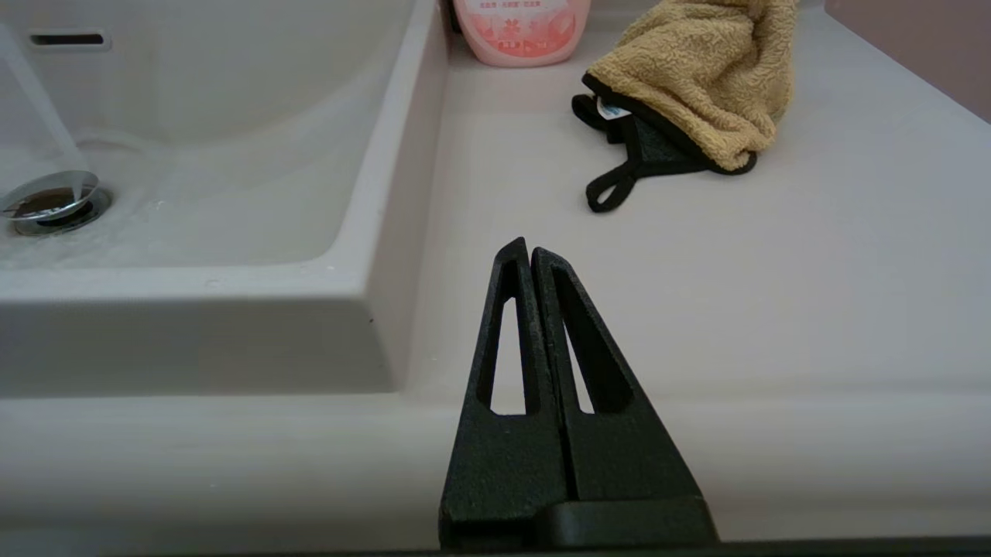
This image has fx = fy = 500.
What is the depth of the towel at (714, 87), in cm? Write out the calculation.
Real span ~ 12.2 cm
Edge pixels: (588, 87), (793, 87)
Span in pixels = 793 - 588 = 205 px
Depth = focal length * real span / span in pixels = 500 * 12.2 / 205 = 29.8 cm
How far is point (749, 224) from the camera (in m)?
0.278
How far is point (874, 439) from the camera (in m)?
0.185
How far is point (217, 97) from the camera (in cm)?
40.3
